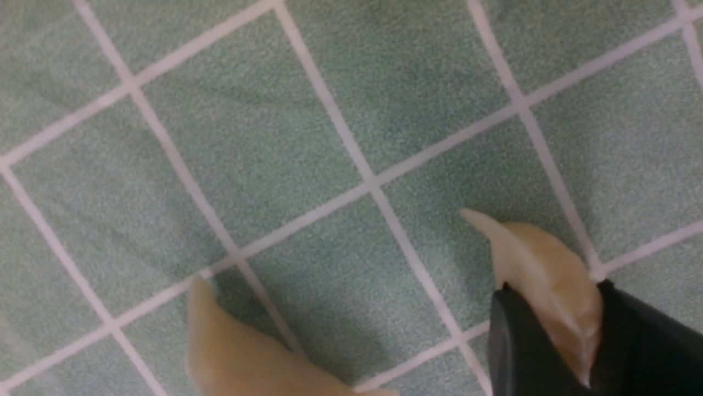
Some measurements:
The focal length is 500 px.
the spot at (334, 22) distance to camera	120 millimeters
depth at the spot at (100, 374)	139 millimeters
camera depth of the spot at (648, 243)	131 millimeters
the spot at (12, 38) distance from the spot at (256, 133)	62 millimeters
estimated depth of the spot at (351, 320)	136 millimeters
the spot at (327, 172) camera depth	127 millimeters
